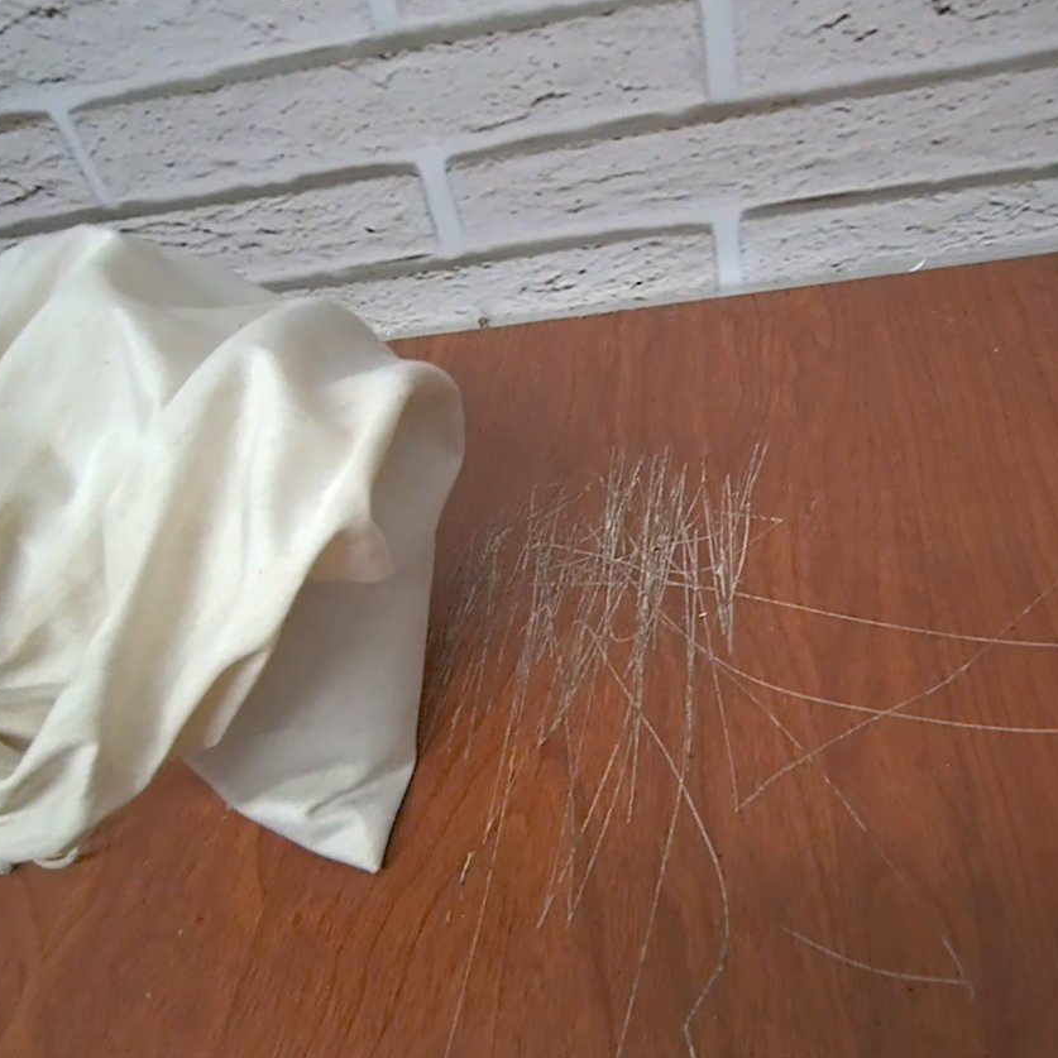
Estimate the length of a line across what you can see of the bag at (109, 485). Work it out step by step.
Real size ≈ 14.3 cm
Endpoints: (31, 859), (159, 249)
Size in pixels = sqrt((159 - 31)^2 + (859 - 249)^2) = 623 px
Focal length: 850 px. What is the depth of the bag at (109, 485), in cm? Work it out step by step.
Depth = focal length * real size / size in pixels = 850 * 14.3 / 623 = 19.5 cm
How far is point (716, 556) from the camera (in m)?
0.304
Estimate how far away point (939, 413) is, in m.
0.332
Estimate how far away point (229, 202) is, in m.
0.437
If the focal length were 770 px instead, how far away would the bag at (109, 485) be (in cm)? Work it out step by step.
Depth = focal length * real size / size in pixels = 770 * 14.3 / 623 = 17.7 cm
